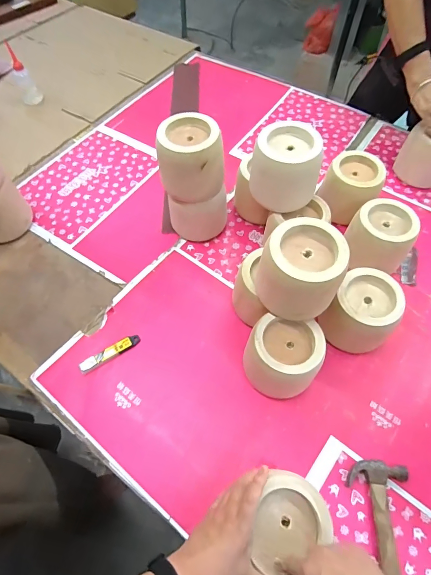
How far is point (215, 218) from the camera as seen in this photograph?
0.81 m

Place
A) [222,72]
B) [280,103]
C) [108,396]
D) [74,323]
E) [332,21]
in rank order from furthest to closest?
1. [332,21]
2. [222,72]
3. [280,103]
4. [74,323]
5. [108,396]

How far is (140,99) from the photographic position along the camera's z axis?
1.19 meters

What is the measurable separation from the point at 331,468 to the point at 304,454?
0.05m

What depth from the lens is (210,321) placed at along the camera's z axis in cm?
74.3

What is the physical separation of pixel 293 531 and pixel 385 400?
315 millimetres

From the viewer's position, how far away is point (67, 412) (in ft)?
2.14

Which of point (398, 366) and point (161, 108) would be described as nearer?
point (398, 366)

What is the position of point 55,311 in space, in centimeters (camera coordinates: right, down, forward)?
(-35.2, 5.3, 76.5)

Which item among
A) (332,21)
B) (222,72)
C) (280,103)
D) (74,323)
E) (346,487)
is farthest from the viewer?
(332,21)

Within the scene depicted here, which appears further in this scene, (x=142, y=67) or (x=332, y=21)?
(x=332, y=21)

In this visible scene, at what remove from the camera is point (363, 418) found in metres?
0.65

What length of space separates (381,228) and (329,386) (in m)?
0.35

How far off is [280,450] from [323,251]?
1.204ft

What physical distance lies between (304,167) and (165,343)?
43.8 cm

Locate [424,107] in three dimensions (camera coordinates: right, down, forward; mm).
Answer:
(498, -429, 825)

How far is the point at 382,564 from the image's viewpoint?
1.731 ft

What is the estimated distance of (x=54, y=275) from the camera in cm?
81.7

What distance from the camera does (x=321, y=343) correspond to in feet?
1.93

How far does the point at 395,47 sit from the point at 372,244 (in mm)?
508

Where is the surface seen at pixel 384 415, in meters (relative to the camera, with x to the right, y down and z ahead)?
(0.320, 0.241, 0.654)

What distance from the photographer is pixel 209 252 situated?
0.84 meters

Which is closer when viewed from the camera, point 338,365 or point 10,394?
point 338,365
